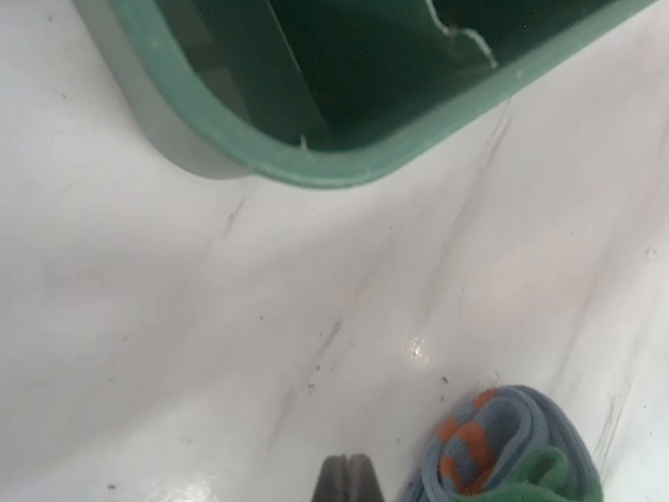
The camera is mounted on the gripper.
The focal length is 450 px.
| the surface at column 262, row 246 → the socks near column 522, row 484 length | 11.5 centimetres |
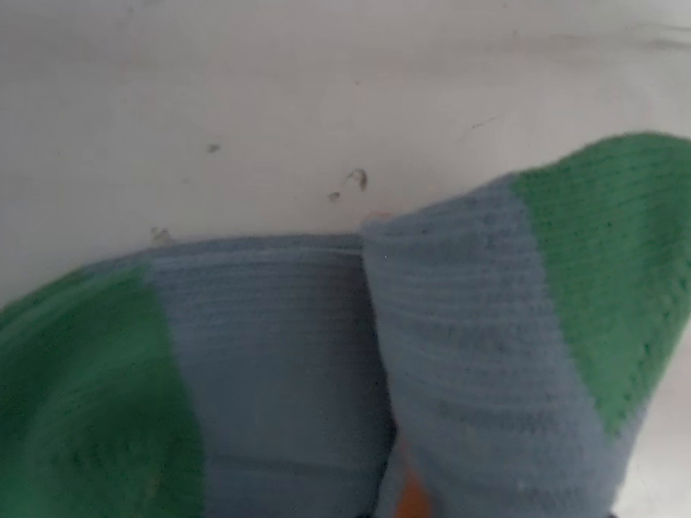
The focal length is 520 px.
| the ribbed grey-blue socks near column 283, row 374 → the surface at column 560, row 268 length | 6.5 centimetres |
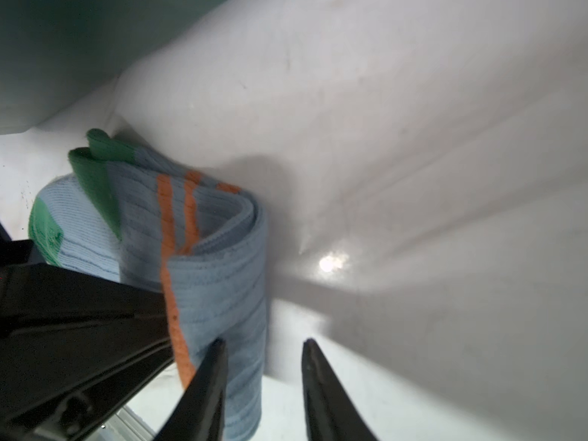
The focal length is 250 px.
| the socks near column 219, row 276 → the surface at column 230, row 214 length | 2.6 centimetres |
